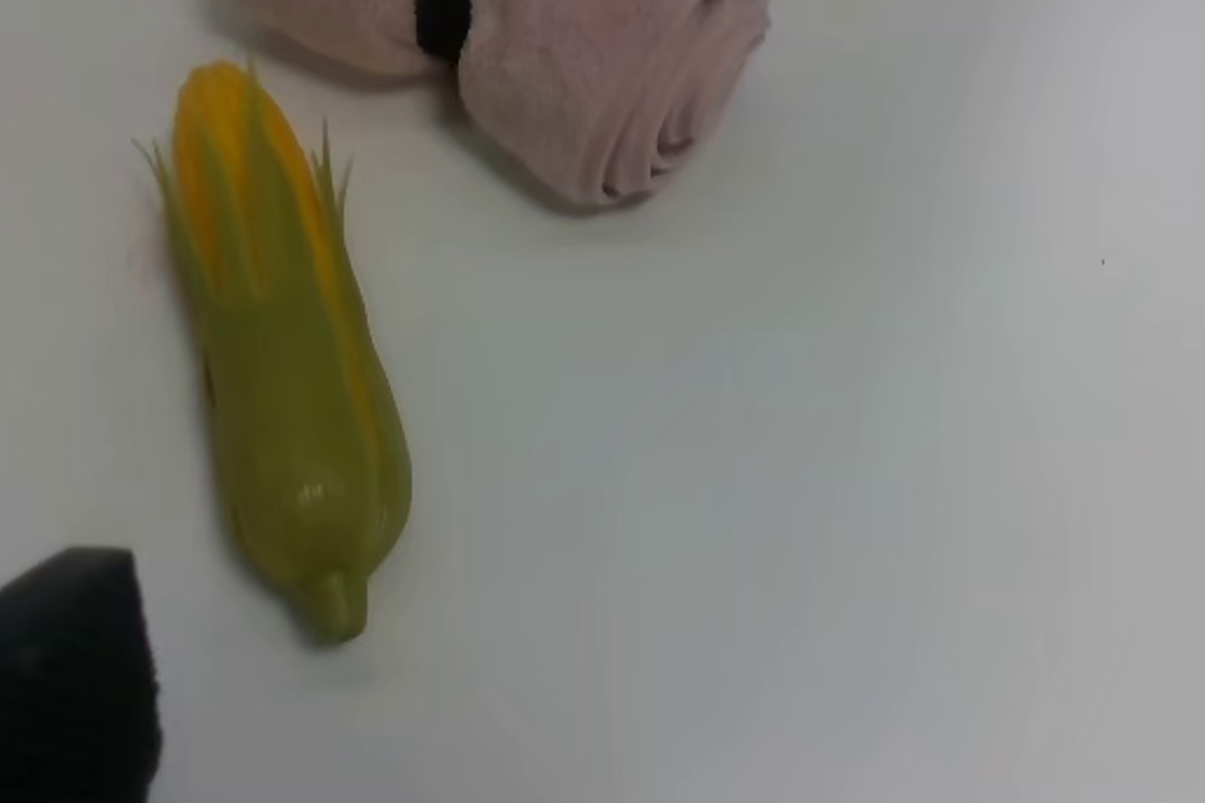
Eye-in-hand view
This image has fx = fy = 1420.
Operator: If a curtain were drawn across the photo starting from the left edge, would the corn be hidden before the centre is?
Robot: Yes
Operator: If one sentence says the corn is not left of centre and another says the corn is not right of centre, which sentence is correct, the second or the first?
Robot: The second
